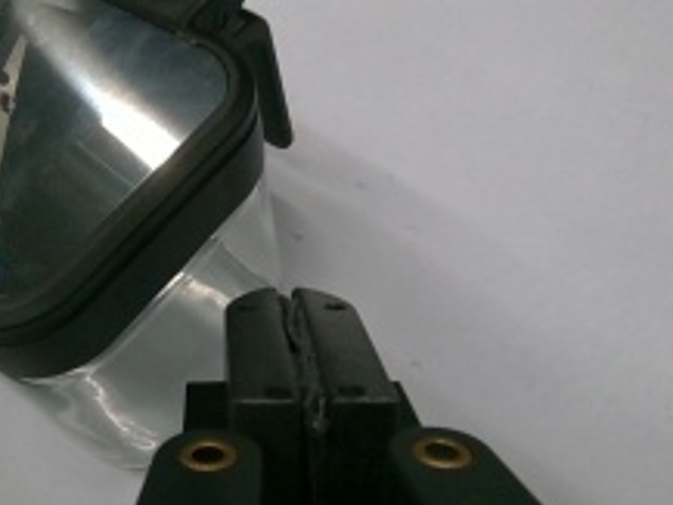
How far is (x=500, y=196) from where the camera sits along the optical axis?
21.7cm

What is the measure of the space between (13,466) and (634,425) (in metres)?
0.164

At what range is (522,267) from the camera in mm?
204

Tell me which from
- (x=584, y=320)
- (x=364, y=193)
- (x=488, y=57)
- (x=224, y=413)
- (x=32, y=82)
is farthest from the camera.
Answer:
(x=488, y=57)

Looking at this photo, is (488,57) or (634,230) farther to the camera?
(488,57)

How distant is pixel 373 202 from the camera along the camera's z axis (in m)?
0.217

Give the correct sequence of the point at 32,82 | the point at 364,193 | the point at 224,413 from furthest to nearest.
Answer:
the point at 364,193, the point at 32,82, the point at 224,413

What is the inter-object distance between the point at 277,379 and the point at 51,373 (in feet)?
0.180

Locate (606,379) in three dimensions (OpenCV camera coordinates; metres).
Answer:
(0.069, 0.033, 0.186)

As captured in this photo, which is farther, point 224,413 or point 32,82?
point 32,82

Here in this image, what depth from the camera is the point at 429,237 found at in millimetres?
210

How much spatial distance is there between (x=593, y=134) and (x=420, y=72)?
0.060 meters

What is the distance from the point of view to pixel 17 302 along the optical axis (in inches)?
4.14

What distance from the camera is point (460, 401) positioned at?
182mm

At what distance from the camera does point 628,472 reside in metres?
0.173

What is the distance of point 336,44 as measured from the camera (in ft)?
0.835

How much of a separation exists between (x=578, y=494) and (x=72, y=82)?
0.492 feet

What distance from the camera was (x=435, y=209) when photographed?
21.5cm

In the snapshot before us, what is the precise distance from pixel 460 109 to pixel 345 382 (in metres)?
0.170

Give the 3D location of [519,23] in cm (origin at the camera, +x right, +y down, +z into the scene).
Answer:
(6.3, -8.1, 25.8)

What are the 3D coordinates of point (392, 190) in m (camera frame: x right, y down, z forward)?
(0.017, -0.019, 0.220)

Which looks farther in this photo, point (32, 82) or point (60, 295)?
point (32, 82)

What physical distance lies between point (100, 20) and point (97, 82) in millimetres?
16
